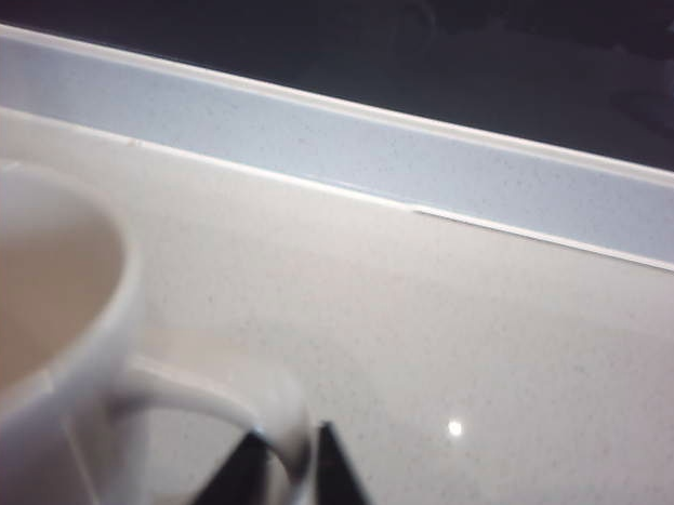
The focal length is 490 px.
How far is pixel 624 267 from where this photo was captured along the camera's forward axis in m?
0.296

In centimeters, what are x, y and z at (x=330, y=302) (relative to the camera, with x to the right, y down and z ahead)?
(-0.3, 2.3, 23.1)

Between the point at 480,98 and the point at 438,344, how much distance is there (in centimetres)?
15.3

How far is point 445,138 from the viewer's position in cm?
28.6

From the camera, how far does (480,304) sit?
248mm

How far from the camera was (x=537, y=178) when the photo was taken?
28.8 cm

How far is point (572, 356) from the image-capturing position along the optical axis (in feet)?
0.741

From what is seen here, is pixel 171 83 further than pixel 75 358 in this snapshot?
Yes

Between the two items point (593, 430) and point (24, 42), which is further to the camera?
point (24, 42)

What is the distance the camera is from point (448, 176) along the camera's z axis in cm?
29.8

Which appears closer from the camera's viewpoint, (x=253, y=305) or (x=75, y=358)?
(x=75, y=358)

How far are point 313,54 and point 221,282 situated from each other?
15.2cm

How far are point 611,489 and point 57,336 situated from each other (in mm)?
208

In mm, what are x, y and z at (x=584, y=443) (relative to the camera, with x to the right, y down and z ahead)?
(94, 73, 187)

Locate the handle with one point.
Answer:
(207, 407)

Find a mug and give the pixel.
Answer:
(281, 402)

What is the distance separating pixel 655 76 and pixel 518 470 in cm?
22.2

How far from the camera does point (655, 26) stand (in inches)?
9.91

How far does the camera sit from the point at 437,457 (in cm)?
17.3
